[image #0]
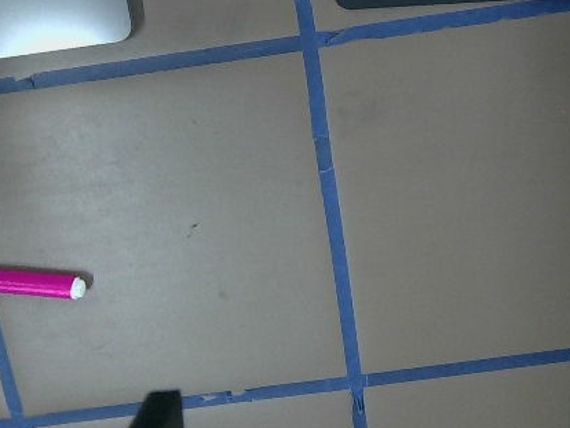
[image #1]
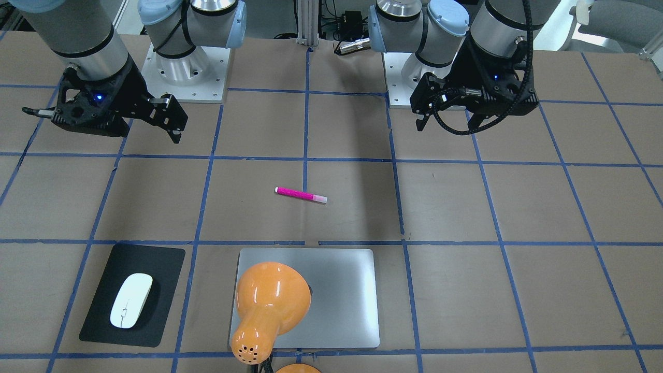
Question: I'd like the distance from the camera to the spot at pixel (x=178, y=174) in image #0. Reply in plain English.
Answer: The spot at pixel (x=178, y=174) in image #0 sits 16.7 inches from the camera.

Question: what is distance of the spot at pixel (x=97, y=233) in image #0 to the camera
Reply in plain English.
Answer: The z-distance from the camera to the spot at pixel (x=97, y=233) in image #0 is 17.3 inches.

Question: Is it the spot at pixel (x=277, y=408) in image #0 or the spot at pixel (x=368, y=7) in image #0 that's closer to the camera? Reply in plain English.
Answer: Of the spot at pixel (x=277, y=408) in image #0 and the spot at pixel (x=368, y=7) in image #0, the camera is closer to the spot at pixel (x=368, y=7) in image #0.

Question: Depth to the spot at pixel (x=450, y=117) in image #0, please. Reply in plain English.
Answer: The spot at pixel (x=450, y=117) in image #0 appears at a camera distance of 15.9 inches.

